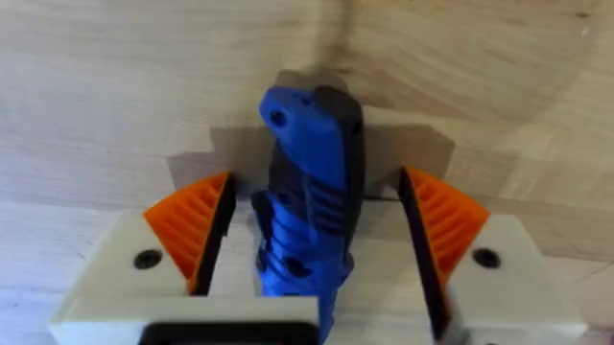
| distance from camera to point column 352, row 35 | 16 cm |
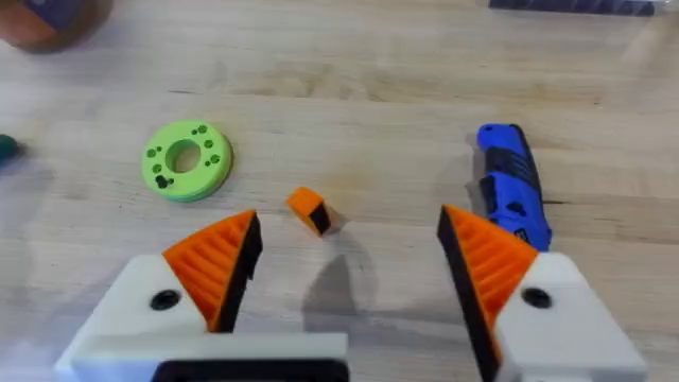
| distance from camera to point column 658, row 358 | 34 cm |
